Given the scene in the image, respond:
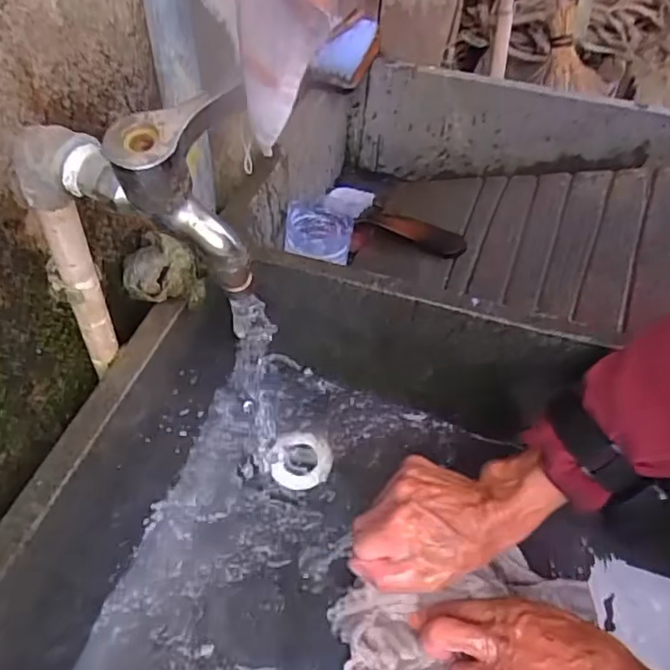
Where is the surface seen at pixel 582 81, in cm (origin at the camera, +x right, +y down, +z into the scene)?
(76.4, -78.2, 189.1)

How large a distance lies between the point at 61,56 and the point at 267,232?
0.296 m

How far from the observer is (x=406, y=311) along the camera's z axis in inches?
19.52

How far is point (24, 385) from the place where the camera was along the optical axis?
15.00 inches

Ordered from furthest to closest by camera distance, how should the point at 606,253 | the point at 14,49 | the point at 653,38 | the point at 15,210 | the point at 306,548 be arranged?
the point at 653,38
the point at 606,253
the point at 306,548
the point at 15,210
the point at 14,49

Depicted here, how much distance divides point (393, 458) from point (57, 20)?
0.425 m

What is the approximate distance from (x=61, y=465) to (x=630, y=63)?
2.257 m

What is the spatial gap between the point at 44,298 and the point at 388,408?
1.085 ft

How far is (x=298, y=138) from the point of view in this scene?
662 mm

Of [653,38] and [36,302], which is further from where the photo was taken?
[653,38]

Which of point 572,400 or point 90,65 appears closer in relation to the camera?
point 90,65

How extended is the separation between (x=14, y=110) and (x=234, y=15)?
18.3 centimetres

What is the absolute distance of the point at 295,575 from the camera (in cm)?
49.4

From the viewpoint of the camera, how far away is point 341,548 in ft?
1.617

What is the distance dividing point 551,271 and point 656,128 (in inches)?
9.64

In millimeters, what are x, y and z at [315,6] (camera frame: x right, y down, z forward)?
(-14, -235, 438)

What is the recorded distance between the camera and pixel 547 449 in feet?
1.320

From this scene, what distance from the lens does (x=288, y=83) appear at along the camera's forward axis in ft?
1.592

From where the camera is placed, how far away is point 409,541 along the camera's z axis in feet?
1.354

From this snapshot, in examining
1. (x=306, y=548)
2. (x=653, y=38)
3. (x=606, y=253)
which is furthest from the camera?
(x=653, y=38)

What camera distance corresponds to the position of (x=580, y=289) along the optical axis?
1.860 ft

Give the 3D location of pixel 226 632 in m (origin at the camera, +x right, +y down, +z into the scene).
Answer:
(-0.082, 0.224, 0.463)

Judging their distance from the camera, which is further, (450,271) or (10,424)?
(450,271)
